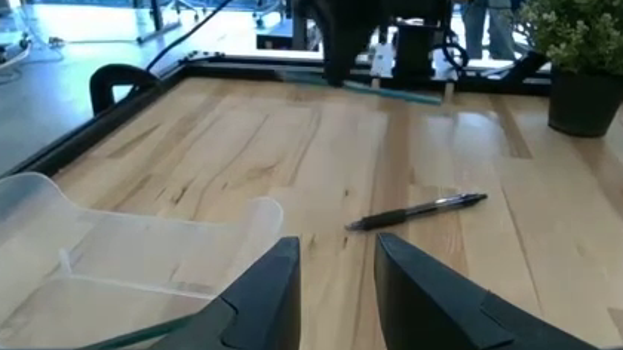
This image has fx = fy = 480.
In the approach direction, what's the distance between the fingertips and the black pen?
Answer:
The along-axis distance from the fingertips to the black pen works out to 10.9 inches.
